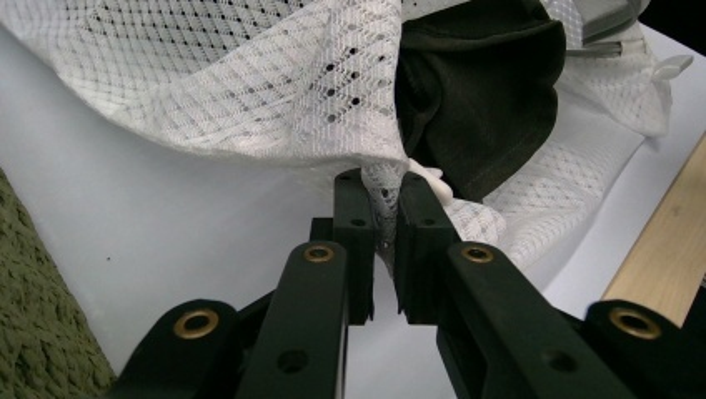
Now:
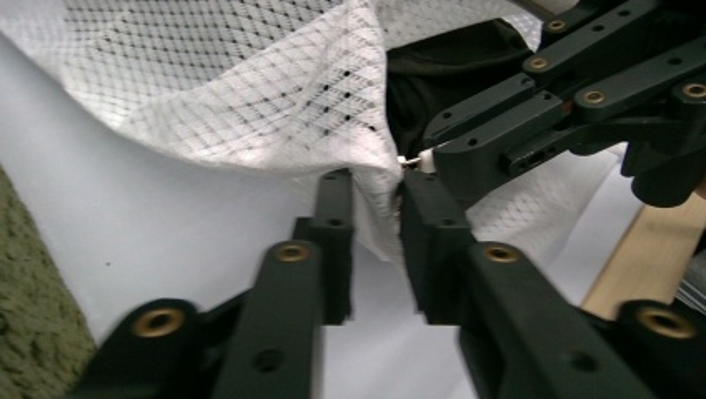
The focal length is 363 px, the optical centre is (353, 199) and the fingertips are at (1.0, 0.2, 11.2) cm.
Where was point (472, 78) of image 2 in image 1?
[493, 53]
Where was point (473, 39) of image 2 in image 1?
[494, 10]
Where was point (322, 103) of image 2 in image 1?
[325, 86]
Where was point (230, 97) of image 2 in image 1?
[232, 82]
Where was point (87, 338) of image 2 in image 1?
[88, 339]
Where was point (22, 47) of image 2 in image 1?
[12, 28]
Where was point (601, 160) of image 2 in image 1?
[629, 137]
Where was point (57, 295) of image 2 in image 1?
[52, 296]
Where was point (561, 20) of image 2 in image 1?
out of view
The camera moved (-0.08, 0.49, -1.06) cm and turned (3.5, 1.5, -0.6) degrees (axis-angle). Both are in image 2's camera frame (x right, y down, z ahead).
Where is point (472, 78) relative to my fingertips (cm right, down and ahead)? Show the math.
In image 1: (493, 53)
Lens distortion: small
Without the rotation = (493, 53) rotated by (-3.5, -1.5, 0.6) degrees = (481, 81)
Parallax in x = 481 − 472 = 9 px, too small to triangulate
Estimated depth ≈ 18.6 cm
Right of the camera = (x − centre x) × depth / focal length = (472 − 353) × 18.6 / 363 = 6.1 cm
Down from the camera = (y − centre y) × depth / focal length = (78 − 199) × 18.6 / 363 = -6.2 cm
From the fingertips = (right, down, depth) − fingertips = (6.1, -6.2, 18.6) − (1.0, 0.2, 11.2) = (5.1, -6.4, 7.4) cm
Between the fingers? no
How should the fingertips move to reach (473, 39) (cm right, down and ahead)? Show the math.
In image 1: (494, 10)
Lens distortion: small
Without the rotation = (494, 10) rotated by (-3.5, -1.5, 0.6) degrees = (481, 40)
Parallax in x = 481 − 473 = 8 px, too small to triangulate
Estimated depth ≈ 19.1 cm
Right of the camera ≈ 6.4 cm
Down from the camera ≈ -8.6 cm
From the fingertips = (right, down, depth) − fingertips = (6.4, -8.6, 19.1) − (1.0, 0.2, 11.2) = (5.4, -8.8, 7.9) cm
Between the fingers? no
